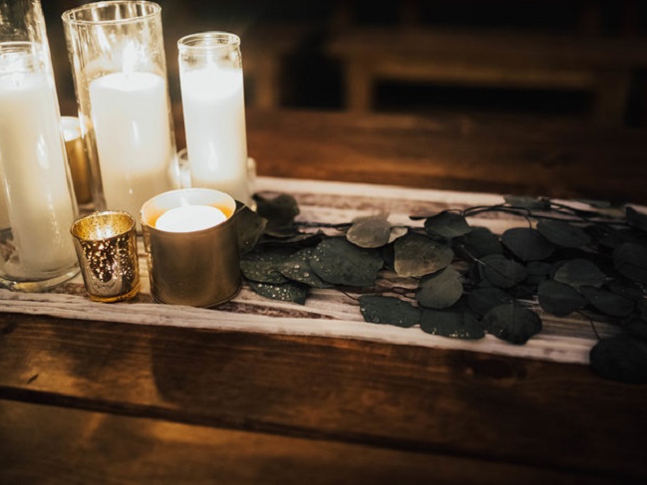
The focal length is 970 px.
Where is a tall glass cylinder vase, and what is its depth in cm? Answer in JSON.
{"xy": [124, 101], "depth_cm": 78.8}
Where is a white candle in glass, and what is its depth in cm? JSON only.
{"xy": [32, 170], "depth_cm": 74.5}
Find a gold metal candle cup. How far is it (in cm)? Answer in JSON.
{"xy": [192, 252], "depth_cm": 71.4}
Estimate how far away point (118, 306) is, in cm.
74.6
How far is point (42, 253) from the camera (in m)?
0.77
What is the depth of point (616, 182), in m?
0.95
